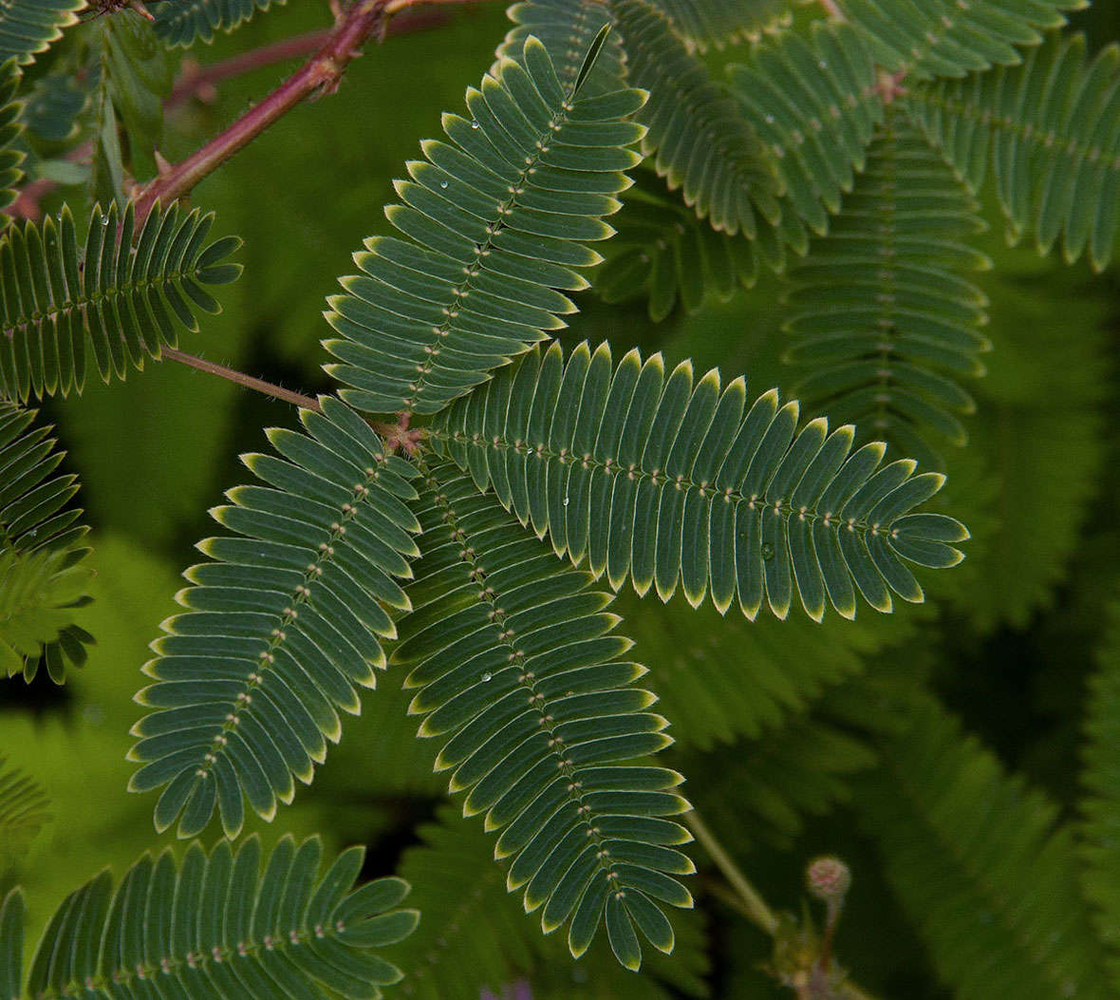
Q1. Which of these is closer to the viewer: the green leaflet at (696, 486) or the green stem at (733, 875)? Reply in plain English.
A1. In the comparison between the green leaflet at (696, 486) and the green stem at (733, 875), the closer to the camera is the green leaflet.

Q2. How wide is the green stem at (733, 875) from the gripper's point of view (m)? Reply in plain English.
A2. The width across the green stem at (733, 875) works out to 0.002 m.

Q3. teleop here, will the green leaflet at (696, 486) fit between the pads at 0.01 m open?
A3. No

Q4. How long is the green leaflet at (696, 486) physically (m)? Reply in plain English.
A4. At its longest, the green leaflet at (696, 486) measures roughly 0.052 m.

